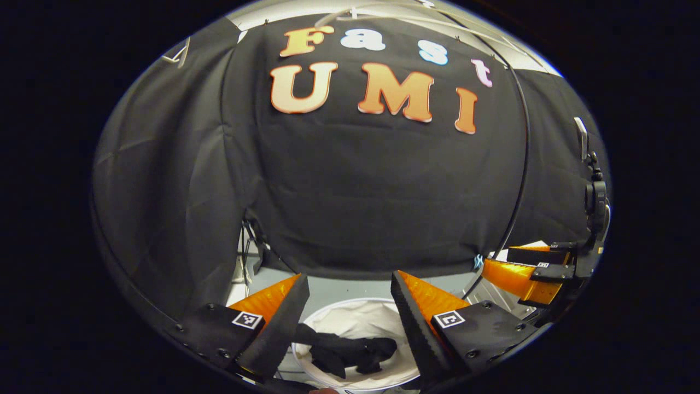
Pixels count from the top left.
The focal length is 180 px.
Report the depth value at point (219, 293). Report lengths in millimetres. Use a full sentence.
Along the camera's viewing axis, point (219, 293) is 604 millimetres out.

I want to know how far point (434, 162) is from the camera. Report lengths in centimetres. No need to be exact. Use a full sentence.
The camera is separated from point (434, 162) by 73 centimetres.

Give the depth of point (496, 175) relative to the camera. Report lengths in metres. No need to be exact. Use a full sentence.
Along the camera's viewing axis, point (496, 175) is 0.70 metres out.

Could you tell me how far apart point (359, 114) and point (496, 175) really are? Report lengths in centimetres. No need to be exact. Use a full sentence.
The segment joining point (359, 114) and point (496, 175) has a length of 81 centimetres.

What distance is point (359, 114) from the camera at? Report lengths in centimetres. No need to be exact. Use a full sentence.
Along the camera's viewing axis, point (359, 114) is 62 centimetres out.

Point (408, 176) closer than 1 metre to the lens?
yes

